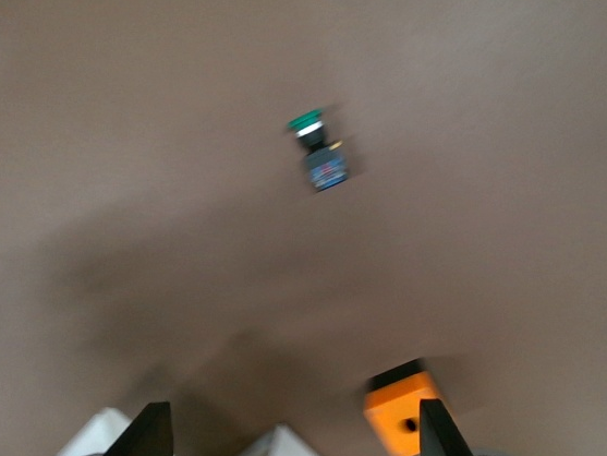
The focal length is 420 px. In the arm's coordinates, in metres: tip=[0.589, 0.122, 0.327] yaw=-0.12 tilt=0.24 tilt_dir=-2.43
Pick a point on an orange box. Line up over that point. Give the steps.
Orange box: pixel (398, 391)
Going straight down, the gripper lands at: (358, 221)
Error right in the picture: about 0.050 m
Error up in the picture: about -0.188 m
Picture right, in the arm's axes = (cos(yaw), sin(yaw)) = (cos(-0.12), sin(-0.12)) = (0.993, -0.120)
Picture up, in the arm's axes = (-sin(yaw), cos(yaw)) = (0.120, 0.993)
Move = error right * picture right + error up * picture up = 0.050 * (0.993, -0.120) + (-0.188) * (0.120, 0.993) = (0.027, -0.193) m
New position = tip + move = (0.589, 0.122) + (0.027, -0.193) = (0.616, -0.071) m
Length of the move = sqrt(0.027^2 + (-0.193)^2) = 0.195 m
Lined up before the move (within 0.02 m)? 0.195 >= 0.02, so no
